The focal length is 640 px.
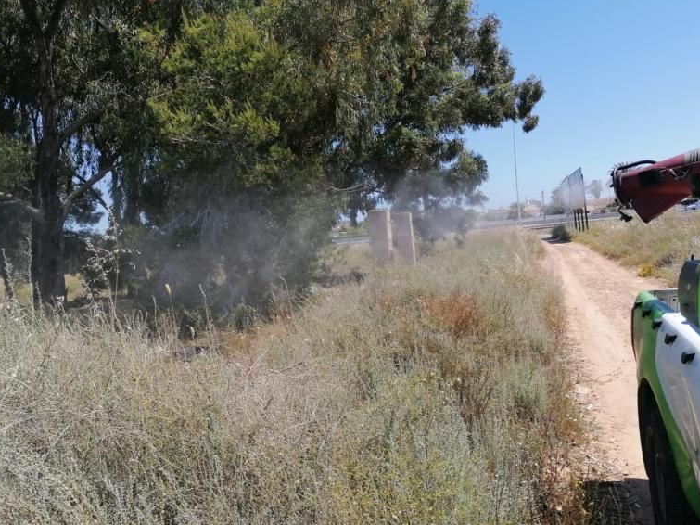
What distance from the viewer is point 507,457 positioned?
3445 mm

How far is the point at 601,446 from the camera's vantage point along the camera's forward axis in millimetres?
4818

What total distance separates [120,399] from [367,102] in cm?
952

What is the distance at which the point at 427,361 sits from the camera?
5.45m

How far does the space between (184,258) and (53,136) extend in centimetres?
300

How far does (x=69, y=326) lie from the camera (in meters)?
4.73

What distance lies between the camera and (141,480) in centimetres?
299

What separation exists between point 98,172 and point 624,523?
35.4ft

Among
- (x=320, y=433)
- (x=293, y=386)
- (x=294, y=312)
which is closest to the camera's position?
(x=320, y=433)

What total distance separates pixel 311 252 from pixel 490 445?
9495mm

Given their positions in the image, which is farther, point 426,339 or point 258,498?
point 426,339

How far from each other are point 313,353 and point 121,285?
8.94 metres

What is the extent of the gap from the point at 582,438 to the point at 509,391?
61cm

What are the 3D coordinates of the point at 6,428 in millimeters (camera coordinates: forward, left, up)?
(2642, 1421, -687)

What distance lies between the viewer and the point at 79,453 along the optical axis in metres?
3.03

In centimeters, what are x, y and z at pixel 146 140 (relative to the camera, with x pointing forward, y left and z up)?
(1036, 334, 199)

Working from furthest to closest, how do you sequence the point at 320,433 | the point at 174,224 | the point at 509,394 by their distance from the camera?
the point at 174,224 > the point at 509,394 > the point at 320,433

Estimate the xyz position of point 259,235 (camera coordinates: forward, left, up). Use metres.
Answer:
(11.87, 1.69, 0.51)

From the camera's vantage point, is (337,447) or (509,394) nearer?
(337,447)

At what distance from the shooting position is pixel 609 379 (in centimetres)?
662

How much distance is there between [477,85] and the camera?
64.3 ft

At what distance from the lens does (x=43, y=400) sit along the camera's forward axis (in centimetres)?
321

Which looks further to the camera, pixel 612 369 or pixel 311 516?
pixel 612 369
